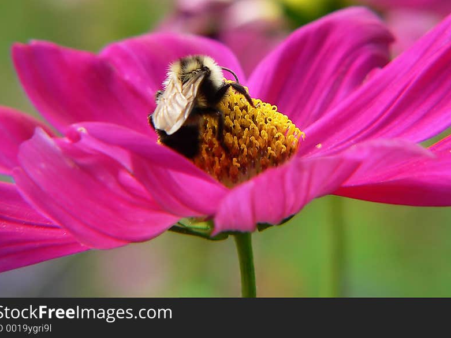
Input: Please determine how far apart the pink petal located at (304, 182) and the bee located at (192, 103) are. Use metres.
Output: roughly 0.028 metres
Input: How far back from the lens is the blurred pink flower located at (228, 17) (metres)?
Output: roughly 0.214 metres
Input: Can I get the width of the flower disc florets (metres)?
Output: roughly 0.015 metres
Input: Compute the norm of the vector from the flower disc florets located at (246, 140) to the blurred pink flower located at (228, 17). Use metres.
Output: roughly 0.058 metres
